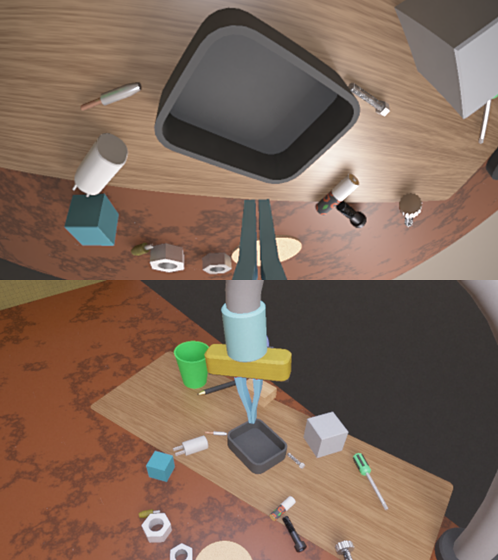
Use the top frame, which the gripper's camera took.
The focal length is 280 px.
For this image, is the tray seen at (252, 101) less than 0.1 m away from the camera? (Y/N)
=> N.
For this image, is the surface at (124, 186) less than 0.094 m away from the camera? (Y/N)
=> N.
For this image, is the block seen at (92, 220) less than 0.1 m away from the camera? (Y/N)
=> N.
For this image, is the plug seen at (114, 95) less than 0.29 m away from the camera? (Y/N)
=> Y.
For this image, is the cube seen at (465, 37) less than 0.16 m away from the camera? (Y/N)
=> Y.
